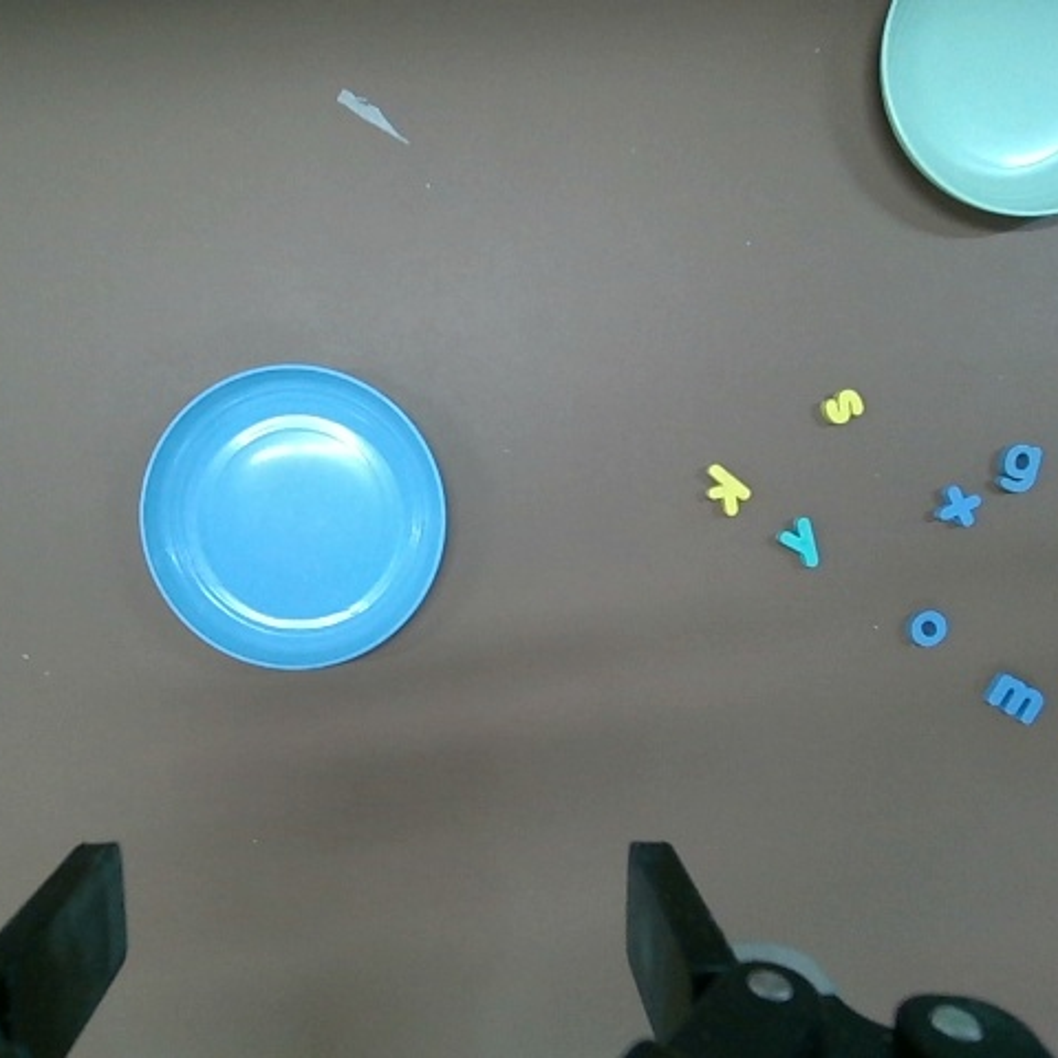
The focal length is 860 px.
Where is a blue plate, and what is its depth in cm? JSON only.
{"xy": [294, 514], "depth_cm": 56.9}
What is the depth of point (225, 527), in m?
0.57
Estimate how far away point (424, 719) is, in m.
0.59
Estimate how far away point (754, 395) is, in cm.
57.5
